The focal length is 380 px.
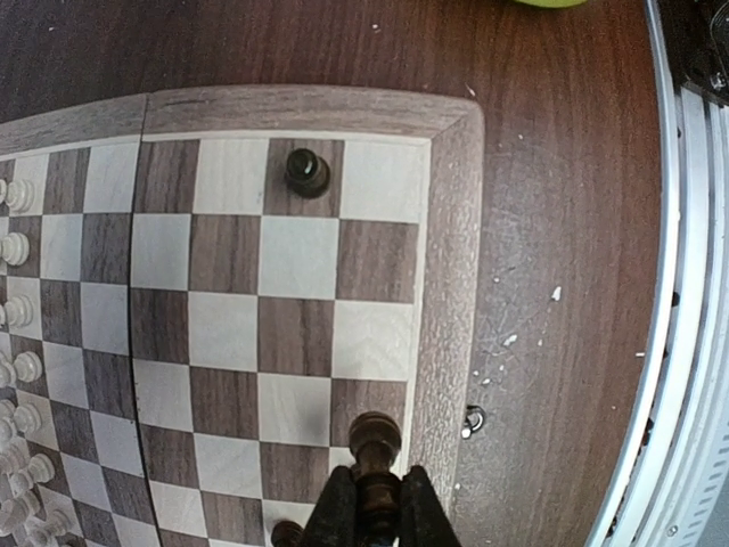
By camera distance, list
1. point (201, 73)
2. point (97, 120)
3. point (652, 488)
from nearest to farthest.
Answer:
point (97, 120) < point (201, 73) < point (652, 488)

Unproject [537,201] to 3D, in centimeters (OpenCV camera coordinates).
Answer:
(7.7, -4.0, 16.9)

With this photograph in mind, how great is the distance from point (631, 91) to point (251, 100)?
0.665ft

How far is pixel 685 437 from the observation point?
18.2 centimetres

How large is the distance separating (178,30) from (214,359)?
17.1 cm

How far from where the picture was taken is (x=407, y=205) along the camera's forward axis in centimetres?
14.2

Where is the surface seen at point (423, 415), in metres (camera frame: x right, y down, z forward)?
(0.019, 0.053, 0.148)

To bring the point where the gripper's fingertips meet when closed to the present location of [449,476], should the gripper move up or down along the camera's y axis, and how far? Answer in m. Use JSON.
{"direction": "down", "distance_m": 0.031}

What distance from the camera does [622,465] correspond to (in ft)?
0.60

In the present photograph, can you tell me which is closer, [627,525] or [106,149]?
[106,149]

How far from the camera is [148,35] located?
0.15 m

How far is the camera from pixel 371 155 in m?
0.14

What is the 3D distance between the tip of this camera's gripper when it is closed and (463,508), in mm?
119

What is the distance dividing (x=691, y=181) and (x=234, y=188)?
0.25 m

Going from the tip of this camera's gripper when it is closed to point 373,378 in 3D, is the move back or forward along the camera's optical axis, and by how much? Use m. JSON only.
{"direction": "forward", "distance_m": 0.053}

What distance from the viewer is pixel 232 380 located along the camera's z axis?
14.4cm

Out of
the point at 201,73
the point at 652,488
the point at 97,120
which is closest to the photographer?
the point at 97,120

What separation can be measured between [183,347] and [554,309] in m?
0.17

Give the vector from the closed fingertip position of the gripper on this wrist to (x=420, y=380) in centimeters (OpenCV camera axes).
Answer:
(1.7, -1.5, 5.4)

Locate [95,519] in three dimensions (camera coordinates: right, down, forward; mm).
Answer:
(-155, 130, 146)

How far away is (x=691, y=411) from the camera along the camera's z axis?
7.12 inches

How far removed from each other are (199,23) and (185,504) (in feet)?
0.79

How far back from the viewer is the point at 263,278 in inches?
5.57

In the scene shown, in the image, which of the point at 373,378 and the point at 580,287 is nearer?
the point at 373,378

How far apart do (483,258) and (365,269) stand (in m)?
0.06

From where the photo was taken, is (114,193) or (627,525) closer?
(114,193)

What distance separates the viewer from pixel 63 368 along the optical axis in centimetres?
14.0
